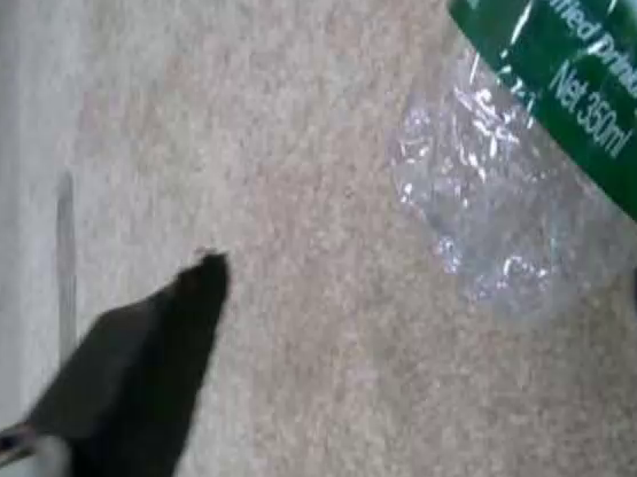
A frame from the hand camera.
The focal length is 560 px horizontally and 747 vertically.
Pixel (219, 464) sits 11.8in from the camera.
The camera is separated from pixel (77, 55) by 21.7in.
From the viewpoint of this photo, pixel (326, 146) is 10.1in away.
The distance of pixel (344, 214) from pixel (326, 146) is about 1.1in.
